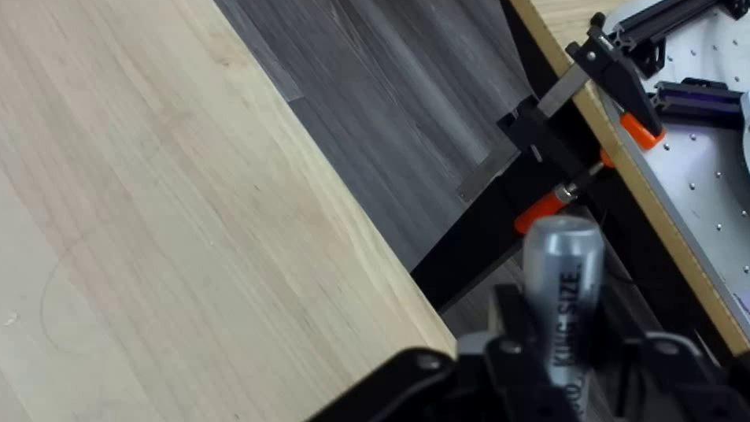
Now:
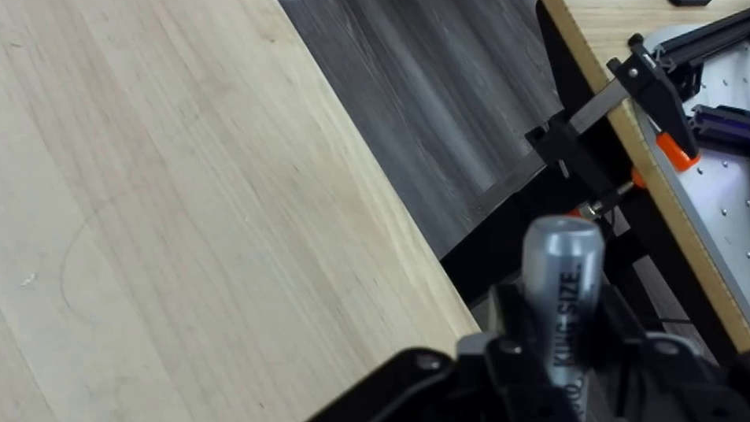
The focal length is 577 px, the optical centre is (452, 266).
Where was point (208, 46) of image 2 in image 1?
[164, 77]
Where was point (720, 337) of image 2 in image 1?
[694, 310]
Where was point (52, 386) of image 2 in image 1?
[41, 415]
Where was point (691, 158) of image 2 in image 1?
[655, 136]
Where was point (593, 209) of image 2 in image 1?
[568, 190]
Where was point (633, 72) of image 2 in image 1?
[591, 55]
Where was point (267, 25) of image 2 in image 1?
[220, 49]
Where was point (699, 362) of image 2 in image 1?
on the gripper
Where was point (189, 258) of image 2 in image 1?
[159, 285]
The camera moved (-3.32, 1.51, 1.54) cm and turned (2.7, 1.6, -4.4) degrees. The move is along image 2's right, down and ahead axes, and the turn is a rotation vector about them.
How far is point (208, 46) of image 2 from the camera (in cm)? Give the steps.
Same point in image 1: (164, 77)
Lens distortion: small
Without the rotation = (164, 77) rotated by (-2.7, -1.6, 4.4) degrees = (163, 82)
Shift in x = 163 - 208 = -45 px
Pixels from centre = 163 - 452 = -289 px
Depth = (focal length * move right - pixels from centre * move ahead) / shift = (577 * (-3.32) - (-289) * 1.54) / (-45) = (-1915.64 - (-445.06)) / (-45) = -1470.58 / (-45) = 32.7 cm
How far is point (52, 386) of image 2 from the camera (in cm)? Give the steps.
Same point in image 1: (41, 415)
Lens distortion: small
Without the rotation = (41, 415) rotated by (-2.7, -1.6, 4.4) degrees = (-1, 414)
Shift in x = -1 - 52 = -53 px
Pixels from centre = -1 - 452 = -453 px
Depth = (focal length * move right - pixels from centre * move ahead) / shift = (577 * (-3.32) - (-453) * 1.54) / (-53) = (-1915.64 - (-697.62)) / (-53) = -1218.02 / (-53) = 23.0 cm
